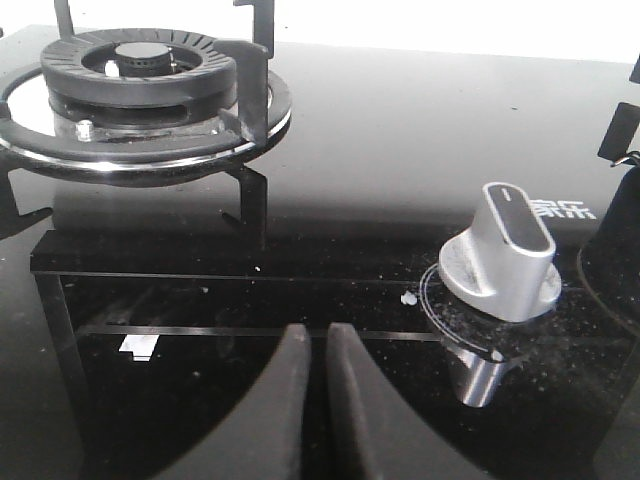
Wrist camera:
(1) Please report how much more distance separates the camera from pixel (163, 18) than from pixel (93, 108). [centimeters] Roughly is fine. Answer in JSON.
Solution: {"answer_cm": 26}
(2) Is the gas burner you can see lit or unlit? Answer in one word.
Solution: Unlit
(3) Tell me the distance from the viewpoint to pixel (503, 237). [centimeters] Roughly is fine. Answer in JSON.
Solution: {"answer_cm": 16}
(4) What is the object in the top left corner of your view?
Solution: It is a gas stove burner with a pan support around it.
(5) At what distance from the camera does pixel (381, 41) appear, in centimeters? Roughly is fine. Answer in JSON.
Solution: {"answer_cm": 57}
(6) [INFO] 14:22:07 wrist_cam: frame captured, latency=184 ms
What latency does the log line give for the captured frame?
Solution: 184 ms
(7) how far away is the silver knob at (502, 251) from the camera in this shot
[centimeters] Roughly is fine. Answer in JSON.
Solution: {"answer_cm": 16}
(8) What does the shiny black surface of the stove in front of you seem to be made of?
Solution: It seems to be made of glass.
